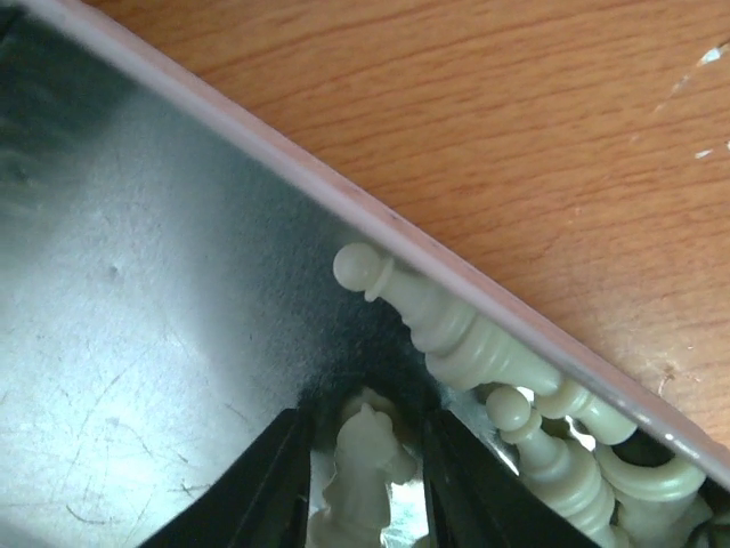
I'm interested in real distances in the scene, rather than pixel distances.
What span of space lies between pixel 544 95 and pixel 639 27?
21 millimetres

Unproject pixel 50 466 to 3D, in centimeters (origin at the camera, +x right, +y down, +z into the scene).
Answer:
(-7.4, 4.5, 10.5)

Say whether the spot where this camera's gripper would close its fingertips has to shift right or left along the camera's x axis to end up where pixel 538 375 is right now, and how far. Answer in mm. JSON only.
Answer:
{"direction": "right", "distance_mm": 31}

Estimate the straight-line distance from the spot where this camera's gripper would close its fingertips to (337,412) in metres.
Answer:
0.009

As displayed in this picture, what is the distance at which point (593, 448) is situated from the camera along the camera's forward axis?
0.087 metres

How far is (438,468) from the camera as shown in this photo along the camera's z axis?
0.084 metres

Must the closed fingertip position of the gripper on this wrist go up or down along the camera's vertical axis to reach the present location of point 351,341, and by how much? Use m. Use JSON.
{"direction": "up", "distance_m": 0.021}

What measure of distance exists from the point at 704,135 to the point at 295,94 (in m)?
0.081

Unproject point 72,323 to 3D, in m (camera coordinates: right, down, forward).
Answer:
(-0.064, 0.011, 0.098)

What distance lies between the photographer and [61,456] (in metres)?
0.104

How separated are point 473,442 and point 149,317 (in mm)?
71

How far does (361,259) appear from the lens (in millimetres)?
76

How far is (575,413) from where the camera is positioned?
8.2cm

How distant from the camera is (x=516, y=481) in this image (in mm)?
64

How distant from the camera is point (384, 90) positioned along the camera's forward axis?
8.9 centimetres

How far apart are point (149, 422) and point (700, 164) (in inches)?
5.10

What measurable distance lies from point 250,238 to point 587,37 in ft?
0.253

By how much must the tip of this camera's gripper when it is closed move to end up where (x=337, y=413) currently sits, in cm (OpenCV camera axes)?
(-0.7, -0.4, 0.4)

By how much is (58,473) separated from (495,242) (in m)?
0.114

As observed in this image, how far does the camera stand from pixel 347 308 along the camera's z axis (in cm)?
9.4

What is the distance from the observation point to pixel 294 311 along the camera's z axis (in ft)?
0.311

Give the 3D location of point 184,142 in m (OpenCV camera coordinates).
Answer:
(-0.036, -0.027, 0.089)
